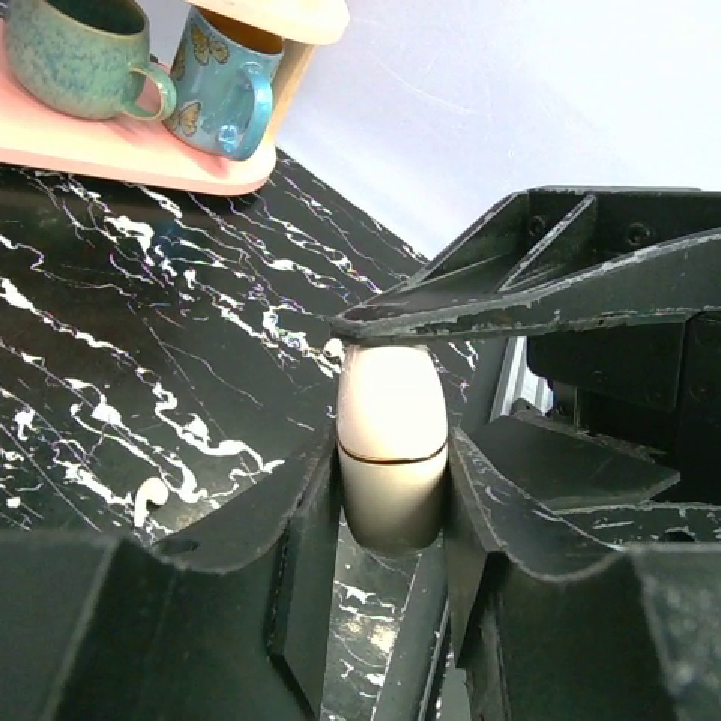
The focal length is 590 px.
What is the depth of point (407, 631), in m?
0.426
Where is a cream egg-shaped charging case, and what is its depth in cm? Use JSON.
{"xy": [392, 419], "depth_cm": 11.5}
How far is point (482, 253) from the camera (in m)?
0.164
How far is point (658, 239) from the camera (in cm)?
14.9
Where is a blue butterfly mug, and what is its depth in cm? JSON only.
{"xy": [226, 59], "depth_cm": 49.8}
